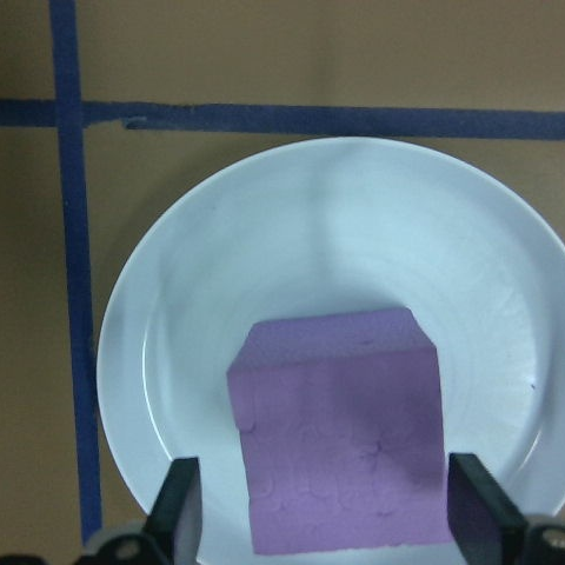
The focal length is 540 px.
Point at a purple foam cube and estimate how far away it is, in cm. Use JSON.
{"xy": [338, 436], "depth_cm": 15.7}
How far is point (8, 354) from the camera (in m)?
0.229
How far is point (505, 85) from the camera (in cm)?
19.3
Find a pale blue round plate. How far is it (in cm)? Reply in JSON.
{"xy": [198, 296], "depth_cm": 21.1}
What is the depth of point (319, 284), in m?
0.208
